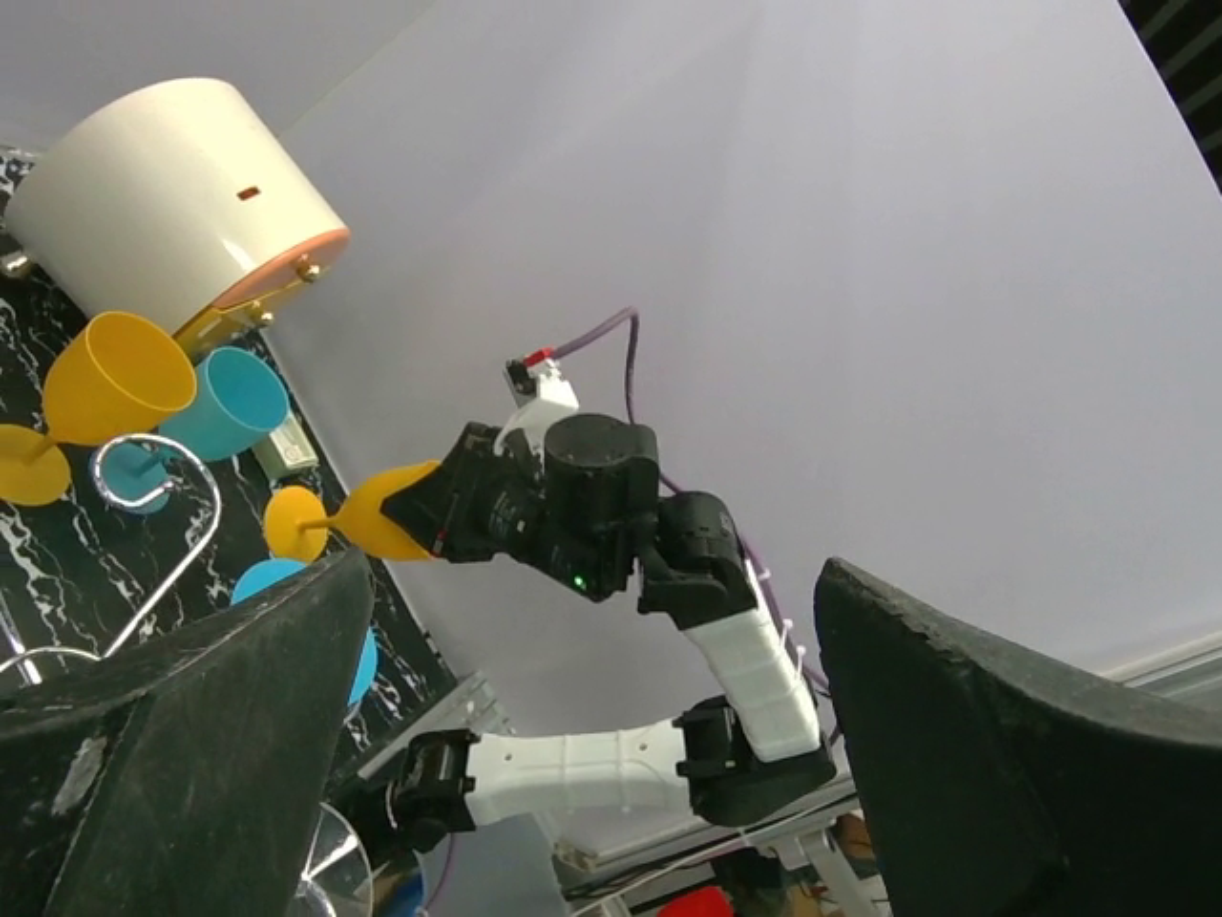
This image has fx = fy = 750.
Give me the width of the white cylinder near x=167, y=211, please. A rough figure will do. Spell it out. twenty-three centimetres
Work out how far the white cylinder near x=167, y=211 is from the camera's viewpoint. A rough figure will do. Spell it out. sixty centimetres
